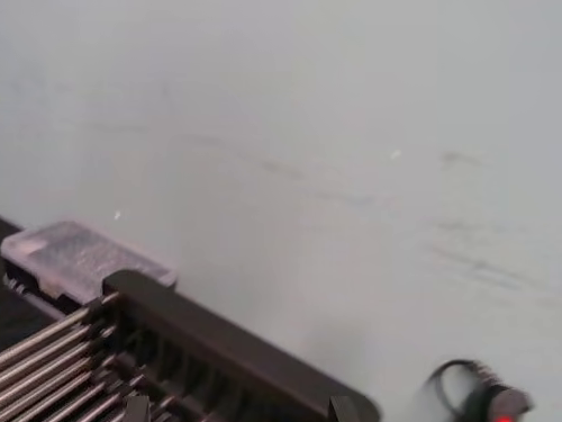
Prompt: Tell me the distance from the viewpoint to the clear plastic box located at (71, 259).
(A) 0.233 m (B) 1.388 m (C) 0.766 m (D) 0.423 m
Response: (D) 0.423 m

